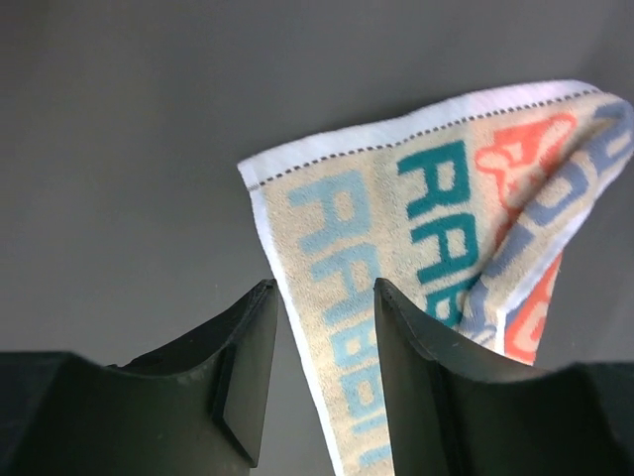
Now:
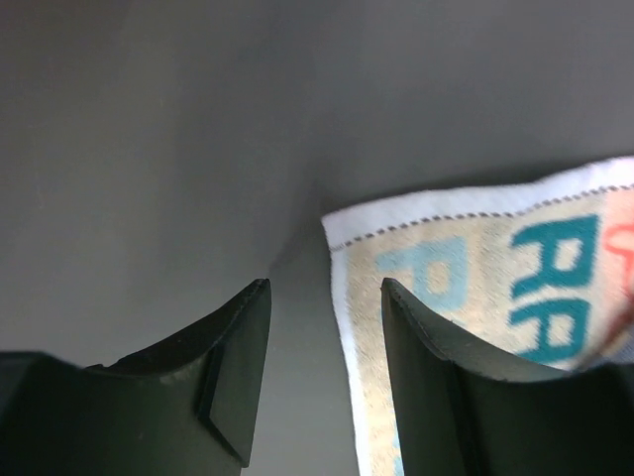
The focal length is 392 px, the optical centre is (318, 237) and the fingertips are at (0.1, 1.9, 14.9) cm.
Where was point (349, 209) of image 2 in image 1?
[258, 154]
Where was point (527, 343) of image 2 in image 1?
[431, 258]
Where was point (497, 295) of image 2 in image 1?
[396, 216]
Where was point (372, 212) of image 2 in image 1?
[279, 156]
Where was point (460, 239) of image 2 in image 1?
[355, 171]
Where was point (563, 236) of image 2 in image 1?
[439, 161]
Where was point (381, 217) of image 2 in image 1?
[287, 159]
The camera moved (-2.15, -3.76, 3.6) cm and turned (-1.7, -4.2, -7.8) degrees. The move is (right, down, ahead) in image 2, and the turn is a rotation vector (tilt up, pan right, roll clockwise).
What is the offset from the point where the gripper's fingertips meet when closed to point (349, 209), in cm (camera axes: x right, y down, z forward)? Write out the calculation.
Same point in image 1: (258, 154)
Lens distortion: small
Corrected for the turn = (258, 154) rotated by (1.7, 4.2, 7.8) degrees = (299, 137)
Parallax in y = 137 - 209 = -72 px
Pixels from centre = 137 - 237 = -100 px
Depth = (focal length · move down - pixels from centre · move ahead) / parallax = (392 · (-3.76) - (-100) · 3.6) / (-72) = (-1473.92 - (-360)) / (-72) = -1113.92 / (-72) = 15.5 cm
Right of the camera = (x - centre x) · depth / focal length = (349 - 318) · 15.5 / 392 = 1.2 cm
Down from the camera = (y - centre y) · depth / focal length = (209 - 237) · 15.5 / 392 = -1.1 cm
Offset = (right, down, depth) - fingertips = (1.2, -1.1, 15.5) - (0.1, 1.9, 14.9) = (1.1, -3.0, 0.6) cm
Between the fingers? no
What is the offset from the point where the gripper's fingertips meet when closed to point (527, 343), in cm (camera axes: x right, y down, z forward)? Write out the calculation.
Same point in image 1: (431, 258)
Lens distortion: small
Corrected for the turn = (431, 258) rotated by (1.7, 4.2, 7.8) degrees = (459, 264)
Parallax in y = 264 - 343 = -79 px
Pixels from centre = 264 - 237 = 27 px
Depth = (focal length · move down - pixels from centre · move ahead) / parallax = (392 · (-3.76) - 27 · 3.6) / (-79) = (-1473.92 - 97.2) / (-79) = -1571.12 / (-79) = 19.9 cm
Right of the camera ≈ 10.8 cm
Down from the camera ≈ 5.4 cm
Offset = (right, down, depth) - fingertips = (10.8, 5.4, 19.9) - (0.1, 1.9, 14.9) = (10.7, 3.5, 5.0) cm
Between the fingers? no
